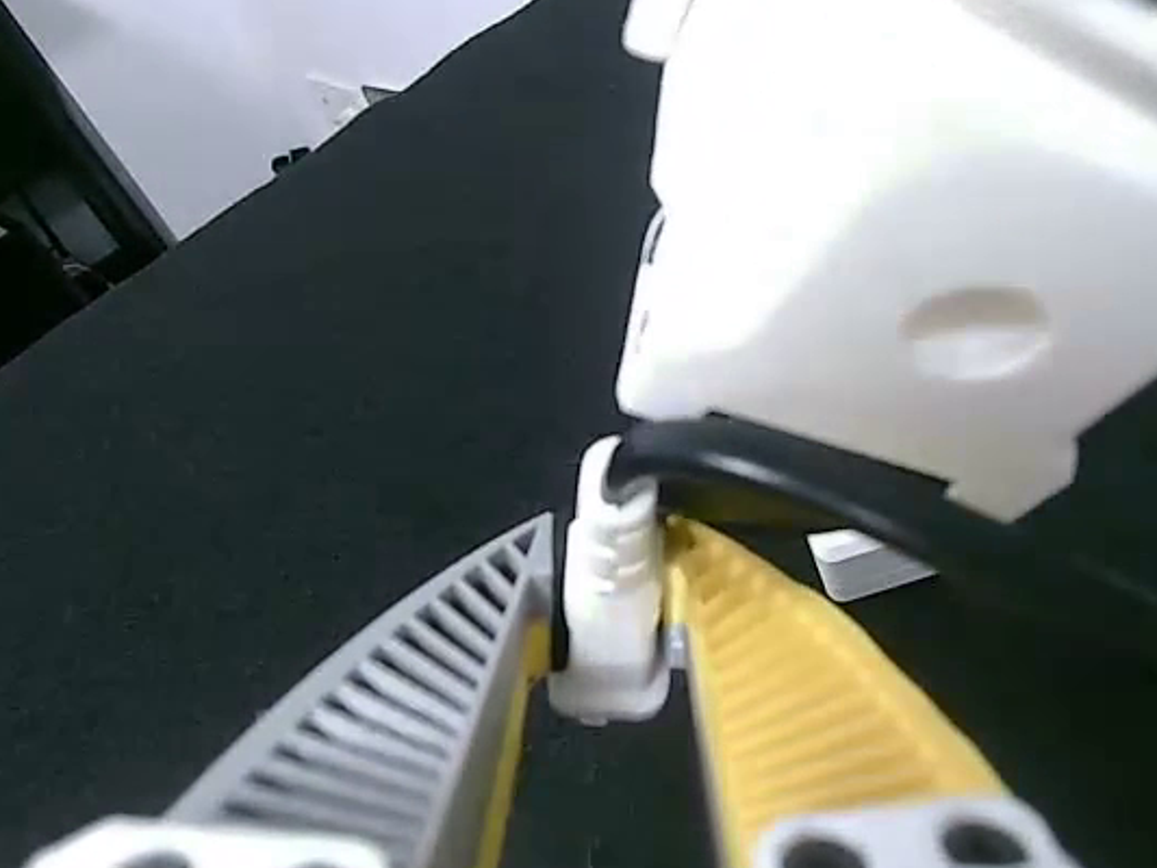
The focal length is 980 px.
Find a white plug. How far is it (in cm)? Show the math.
Pixel: (606, 647)
Edges: (604, 721), (632, 484)
Size in the image = sqrt((632 - 604)^2 + (721 - 484)^2) = 239 px
Actual size ≈ 3.0 cm
Distance = focal length * actual size / size in the image = 980 * 3.0 / 239 = 12.3 cm
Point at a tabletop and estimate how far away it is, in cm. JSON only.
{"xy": [287, 424], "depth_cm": 33.5}
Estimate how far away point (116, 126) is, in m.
1.40
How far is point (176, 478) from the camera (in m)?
0.33
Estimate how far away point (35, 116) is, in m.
1.31
